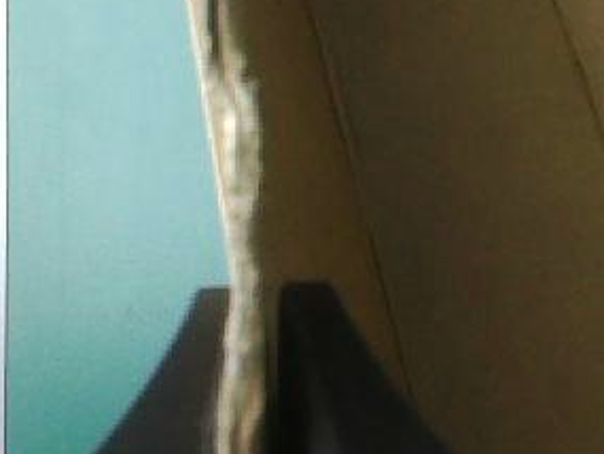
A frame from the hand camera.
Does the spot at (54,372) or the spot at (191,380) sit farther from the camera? The spot at (54,372).
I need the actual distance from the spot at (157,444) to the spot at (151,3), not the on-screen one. 52.0 cm.
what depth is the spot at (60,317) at 63.3 cm.
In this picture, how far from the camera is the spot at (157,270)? 58.5 cm.
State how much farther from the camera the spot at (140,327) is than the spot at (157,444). 50.8 cm.
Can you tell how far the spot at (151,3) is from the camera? 58.0 cm.
